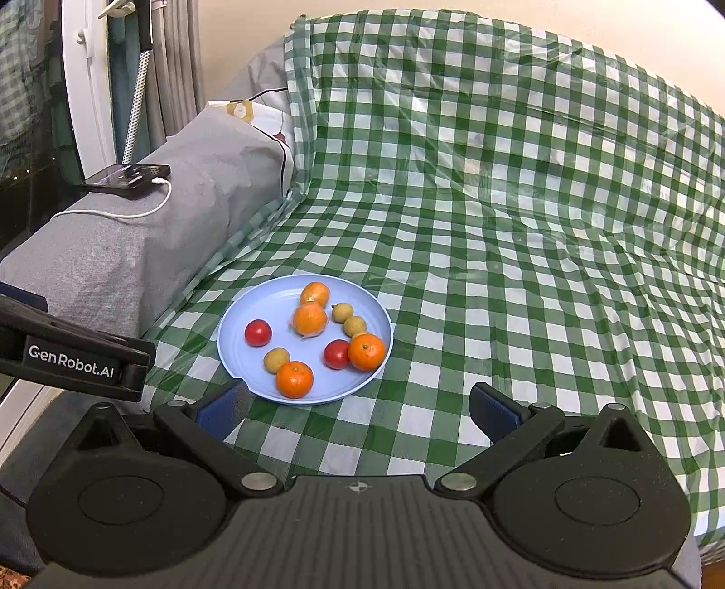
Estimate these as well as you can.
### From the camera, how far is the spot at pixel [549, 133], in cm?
~55.3 centimetres

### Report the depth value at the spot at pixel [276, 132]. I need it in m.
~0.613 metres

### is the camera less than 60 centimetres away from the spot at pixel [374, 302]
yes

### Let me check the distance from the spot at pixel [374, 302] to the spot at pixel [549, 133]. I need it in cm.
~52.8 centimetres

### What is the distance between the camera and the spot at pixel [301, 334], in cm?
~38.8 centimetres

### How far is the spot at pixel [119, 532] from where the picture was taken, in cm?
~3.4 centimetres

